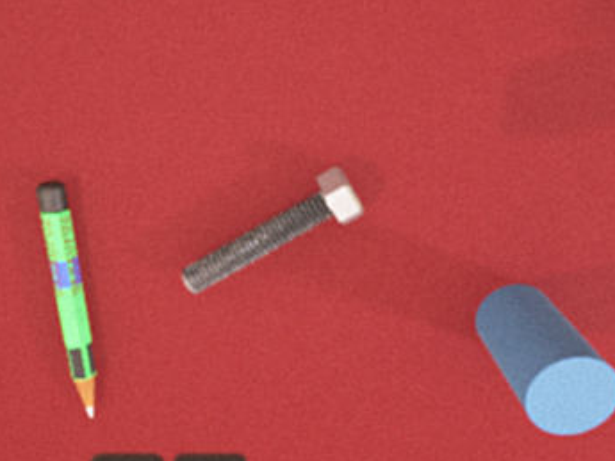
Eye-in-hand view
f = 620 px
Can you tell if the surface at x=24, y=235 is more than 0.5 m away from the camera? -> no
From where the camera stands, is the cylinder at x=546, y=360 or the surface at x=339, y=344 closer? -> the cylinder at x=546, y=360
Estimate depth: the pencil at x=68, y=285. -> 0.200 m
What's the distance to the bolt at x=277, y=232 from the camera position? -> 0.195 m
Estimate the camera's range to the surface at x=173, y=169. -> 0.197 m
Estimate the true distance between the cylinder at x=546, y=360 and the pencil at x=68, y=285. -> 0.148 m
Say the depth of the surface at x=127, y=109. -> 0.189 m
